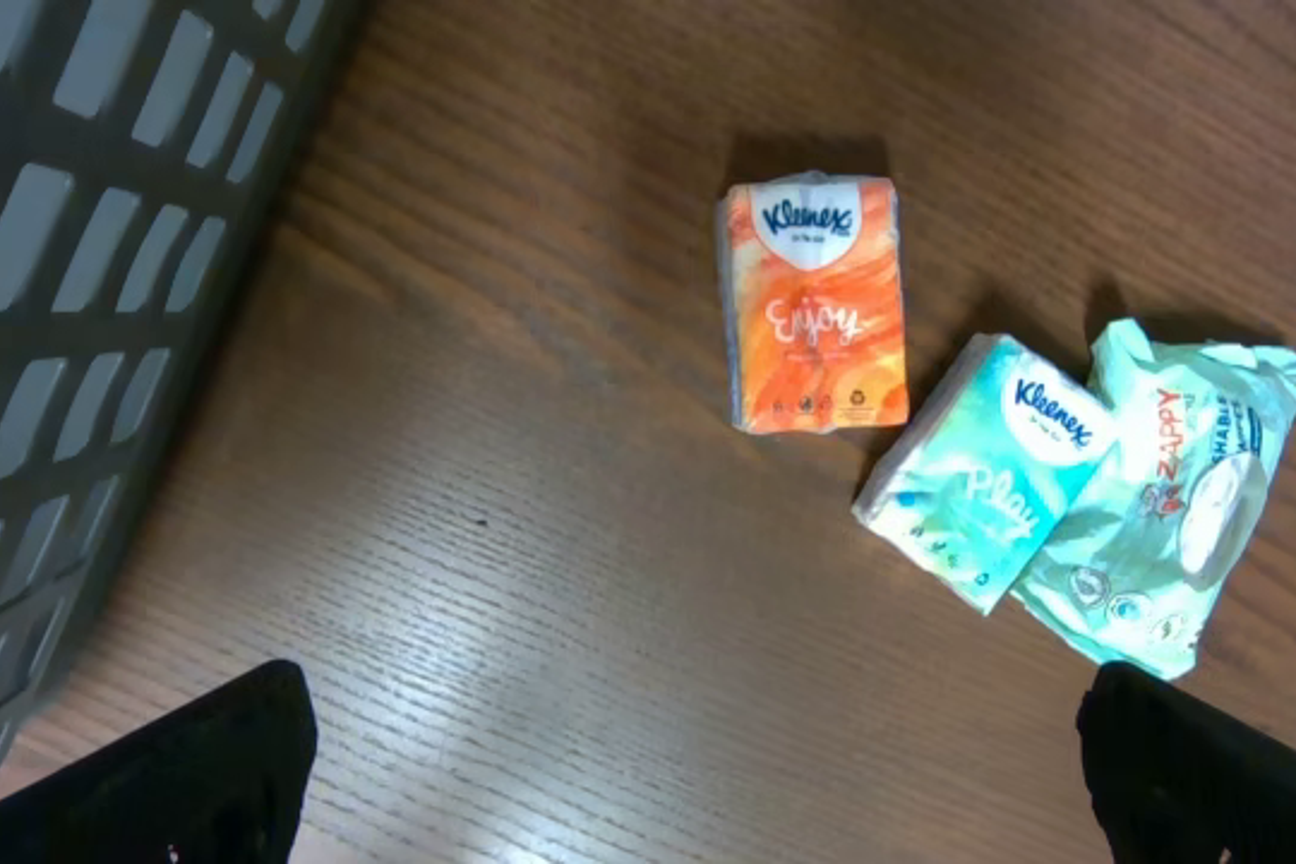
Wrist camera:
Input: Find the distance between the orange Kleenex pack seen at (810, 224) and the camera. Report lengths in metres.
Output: Roughly 0.229m.
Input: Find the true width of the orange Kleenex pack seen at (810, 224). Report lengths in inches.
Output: Probably around 2.1in.
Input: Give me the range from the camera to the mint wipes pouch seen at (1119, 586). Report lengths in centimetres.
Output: 24.7cm.
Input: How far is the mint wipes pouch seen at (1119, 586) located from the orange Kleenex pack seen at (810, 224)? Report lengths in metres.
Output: Looks like 0.151m.
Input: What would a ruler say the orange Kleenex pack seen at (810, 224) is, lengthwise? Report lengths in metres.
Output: I'd guess 0.076m.
